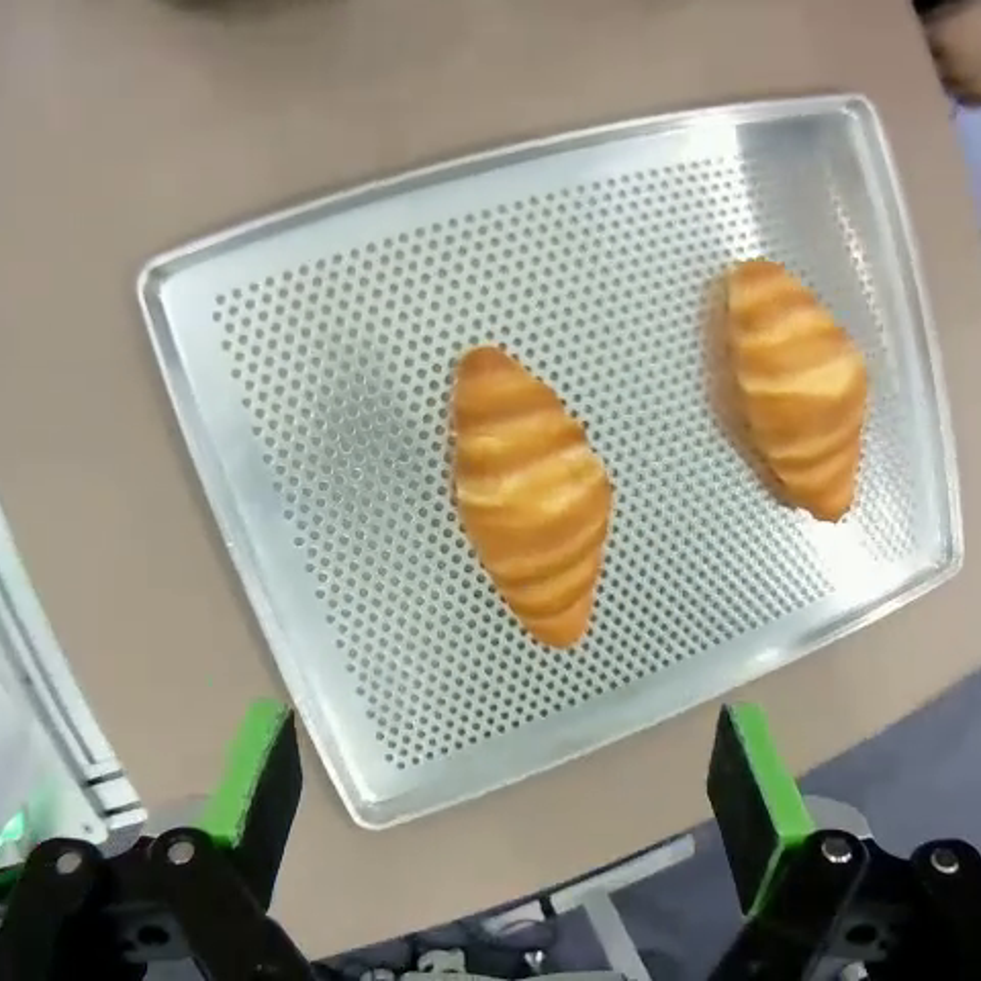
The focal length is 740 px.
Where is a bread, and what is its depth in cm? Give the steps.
Pixel: (532, 489)
Edges: (460, 363), (592, 605)
Size in pixels = √((592 - 460)² + (605 - 363)²) = 276 px
Physical size ≈ 12.8 cm
Depth = focal length · physical size / size in pixels = 740 · 12.8 / 276 = 34.3 cm
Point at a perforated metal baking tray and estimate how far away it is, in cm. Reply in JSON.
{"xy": [313, 325], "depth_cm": 32.4}
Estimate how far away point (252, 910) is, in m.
0.079
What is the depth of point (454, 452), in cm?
34.9
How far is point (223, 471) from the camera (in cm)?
32.7
